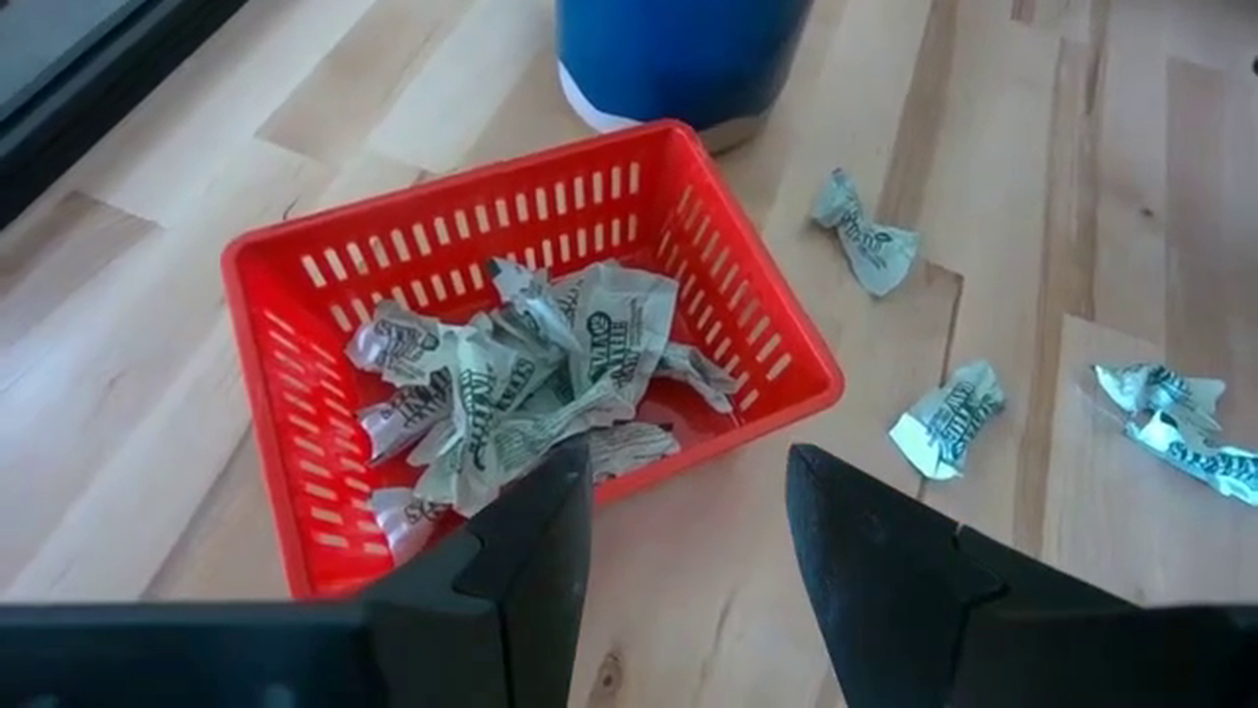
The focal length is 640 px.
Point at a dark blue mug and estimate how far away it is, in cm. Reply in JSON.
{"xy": [683, 59], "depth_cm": 23.6}
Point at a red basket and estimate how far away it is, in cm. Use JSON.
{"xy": [622, 197], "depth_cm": 23.4}
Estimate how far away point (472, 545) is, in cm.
6.9
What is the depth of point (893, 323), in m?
0.258
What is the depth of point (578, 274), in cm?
23.8
